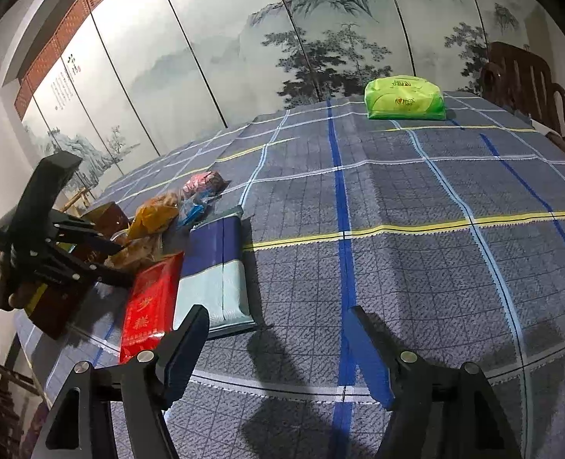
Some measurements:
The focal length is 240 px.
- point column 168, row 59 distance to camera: 883 mm.
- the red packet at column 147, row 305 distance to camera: 162 mm.
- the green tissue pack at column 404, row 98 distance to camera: 297 mm.
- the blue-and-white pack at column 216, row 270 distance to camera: 163 mm.
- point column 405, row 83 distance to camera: 304 mm.
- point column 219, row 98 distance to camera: 1034 mm.
